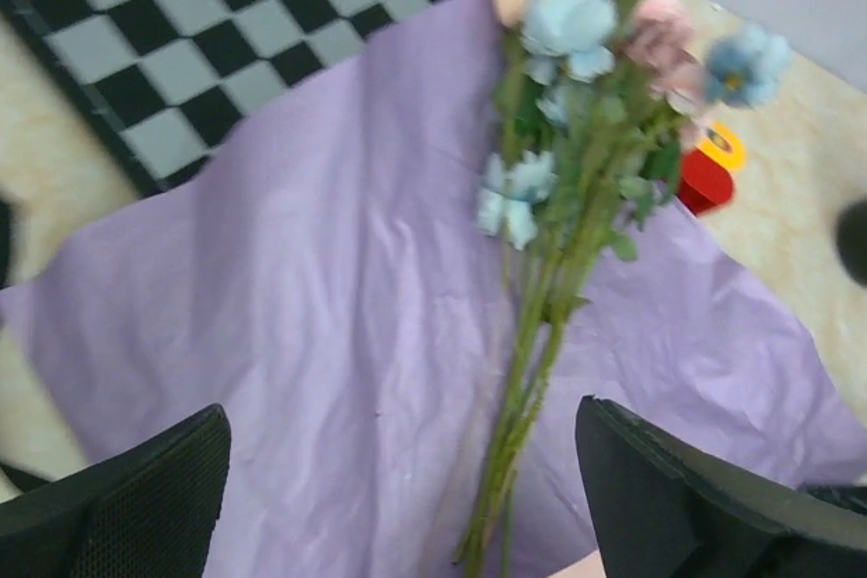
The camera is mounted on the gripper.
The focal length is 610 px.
Operator: Estimate depth: the bouquet.
A) 418 millimeters B) 717 millimeters
Robot: A) 418 millimeters
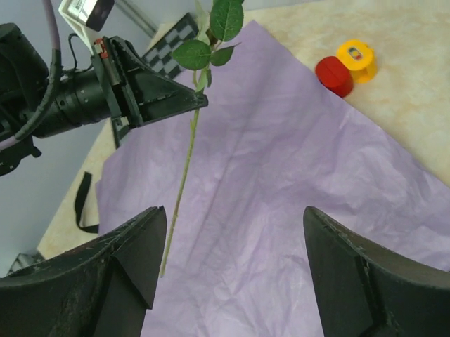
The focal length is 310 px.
Operator: Estimate depth: the purple paper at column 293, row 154.
A) 450 millimeters B) 93 millimeters C) 205 millimeters D) 42 millimeters
Robot: A) 450 millimeters
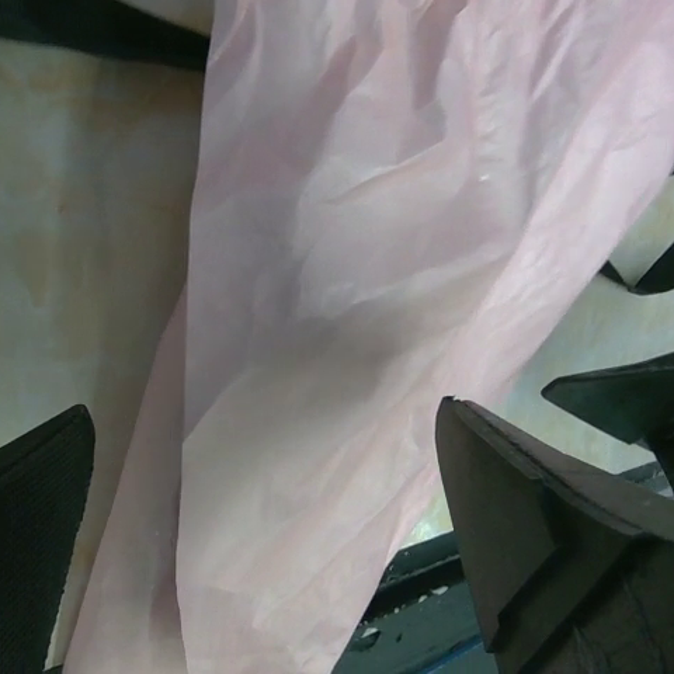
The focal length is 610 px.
Operator: Estimate depth: the pink paper at column 443, row 139.
A) 131 millimeters B) 255 millimeters
Robot: A) 131 millimeters
